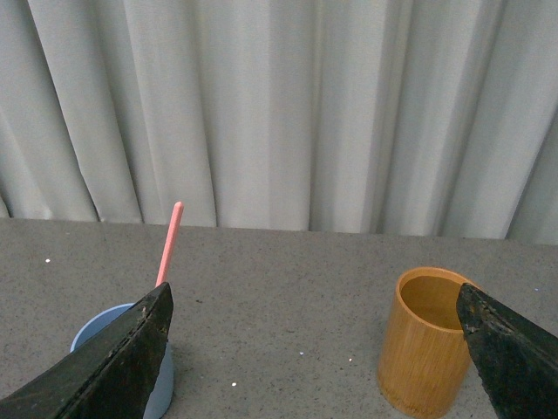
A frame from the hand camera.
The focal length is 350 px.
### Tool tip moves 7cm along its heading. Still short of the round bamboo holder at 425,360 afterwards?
yep

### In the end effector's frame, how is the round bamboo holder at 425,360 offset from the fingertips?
right 12.3cm, then down 20.0cm, then forward 12.8cm

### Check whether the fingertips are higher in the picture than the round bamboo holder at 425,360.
yep

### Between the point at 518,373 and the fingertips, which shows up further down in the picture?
the point at 518,373

